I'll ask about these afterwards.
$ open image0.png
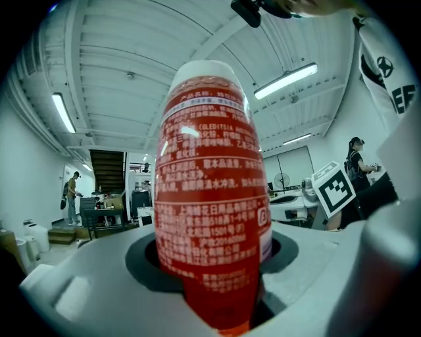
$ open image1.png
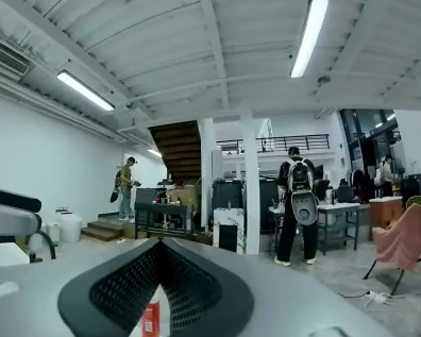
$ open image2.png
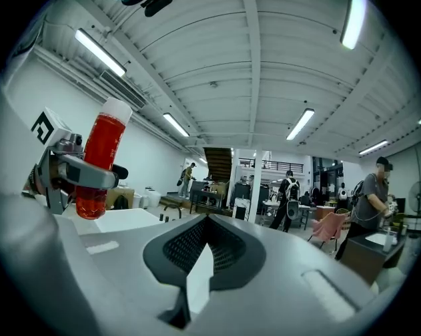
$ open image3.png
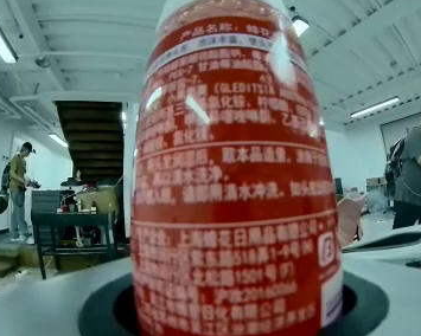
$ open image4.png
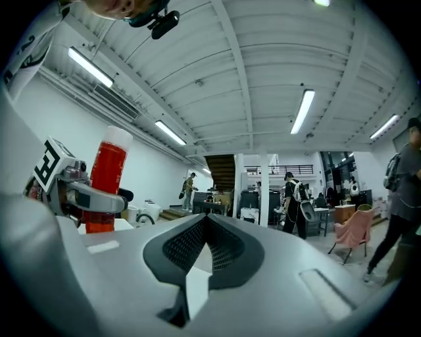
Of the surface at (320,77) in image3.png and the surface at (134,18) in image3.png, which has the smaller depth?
Comparing how far the surface at (320,77) in image3.png and the surface at (134,18) in image3.png are from the camera, the nearer is the surface at (134,18) in image3.png.
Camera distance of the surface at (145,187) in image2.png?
The distance between the lens and the surface at (145,187) in image2.png is 3.25 m.
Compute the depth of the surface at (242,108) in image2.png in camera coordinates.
Looking through the camera, the surface at (242,108) in image2.png is about 1.98 m away.
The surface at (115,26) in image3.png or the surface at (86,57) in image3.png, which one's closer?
The surface at (86,57) in image3.png and the surface at (115,26) in image3.png differ in depth, and the closer of them is the surface at (115,26) in image3.png.
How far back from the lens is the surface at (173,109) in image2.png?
The distance from the camera to the surface at (173,109) in image2.png is 2.31 m.
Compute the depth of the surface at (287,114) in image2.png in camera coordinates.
The camera sees the surface at (287,114) in image2.png at a depth of 1.76 m.
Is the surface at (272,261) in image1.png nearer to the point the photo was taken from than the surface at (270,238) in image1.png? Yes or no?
yes
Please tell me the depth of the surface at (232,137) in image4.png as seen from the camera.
The z-distance from the camera to the surface at (232,137) in image4.png is 2.99 m.
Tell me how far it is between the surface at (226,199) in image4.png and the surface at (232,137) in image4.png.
Taking depth into account, the surface at (226,199) in image4.png and the surface at (232,137) in image4.png are 1.94 m apart.
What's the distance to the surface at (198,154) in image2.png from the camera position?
The surface at (198,154) in image2.png has a depth from the camera of 5.18 m.
